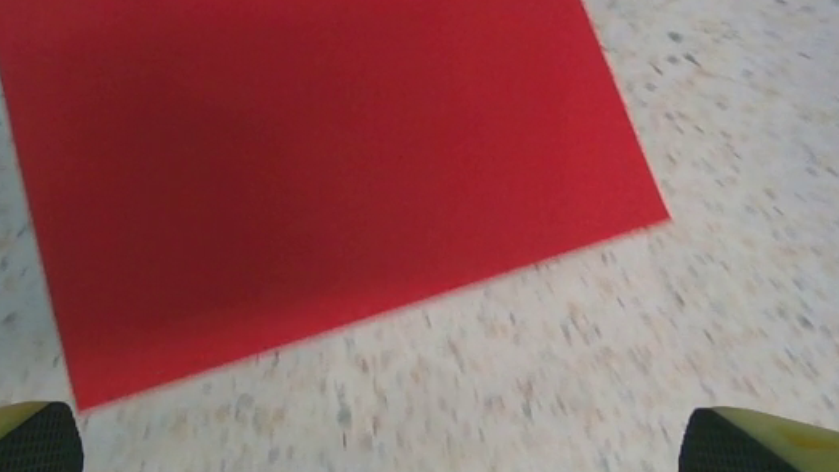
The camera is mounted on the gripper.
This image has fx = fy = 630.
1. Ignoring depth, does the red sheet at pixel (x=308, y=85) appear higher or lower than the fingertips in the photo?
In the photo, the red sheet at pixel (x=308, y=85) appears higher than the fingertips.
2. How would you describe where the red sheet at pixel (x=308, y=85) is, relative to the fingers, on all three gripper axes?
Measured from the fingertips in the gripper frame, the red sheet lies 2.3 cm left, 1.7 cm up and 12.6 cm forward.
